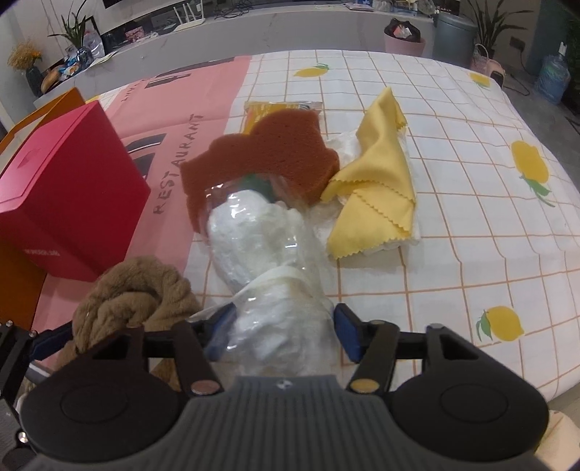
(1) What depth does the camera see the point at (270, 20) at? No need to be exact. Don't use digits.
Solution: One hundred eleven centimetres
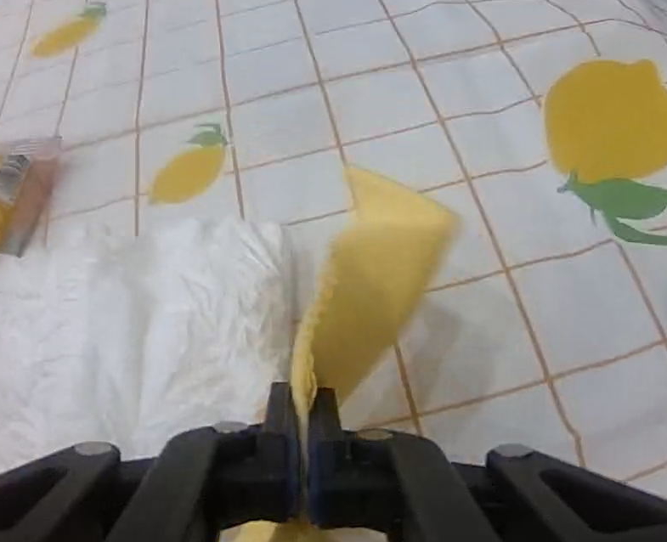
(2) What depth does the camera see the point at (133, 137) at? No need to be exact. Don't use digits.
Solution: Thirty-one centimetres
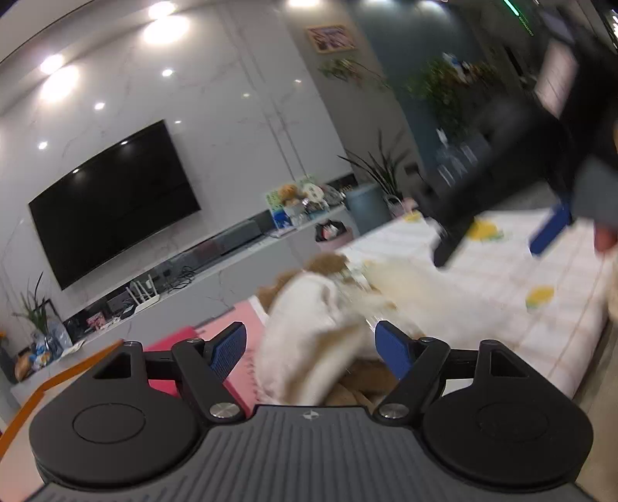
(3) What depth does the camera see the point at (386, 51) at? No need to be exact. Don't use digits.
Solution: Two hundred twelve centimetres
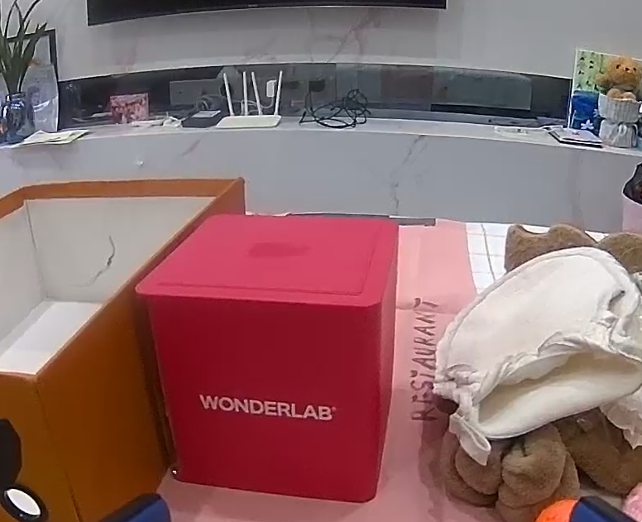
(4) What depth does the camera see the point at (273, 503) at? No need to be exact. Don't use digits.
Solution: Thirty centimetres
